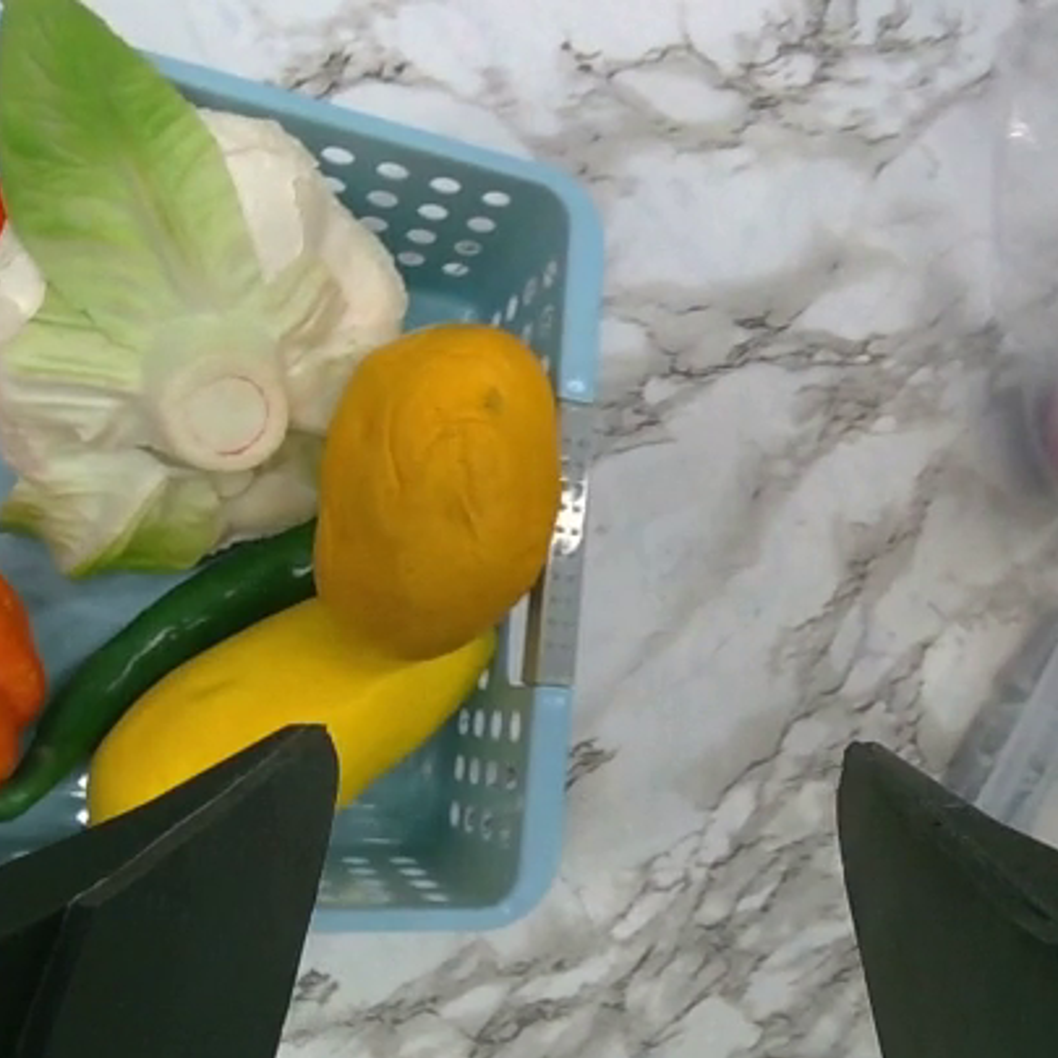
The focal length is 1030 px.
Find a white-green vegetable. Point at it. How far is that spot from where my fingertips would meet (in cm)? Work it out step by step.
Where the fingertips would meet: pixel (576, 768), depth ≈ 14.9 cm
White-green vegetable: pixel (171, 314), depth ≈ 24.1 cm
Ahead = object depth - fingertip depth = 24.1 - 14.9 = 9.2 cm
Right of the fingertips ≈ -10.0 cm
Down from the fingertips ≈ -9.6 cm
Total distance = √(ahead² + right² + down²) = √(9.2² + (-10.0)² + (-9.6)²) = 16.6 cm
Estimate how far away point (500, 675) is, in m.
0.30
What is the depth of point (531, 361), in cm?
26.3
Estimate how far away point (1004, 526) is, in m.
0.45
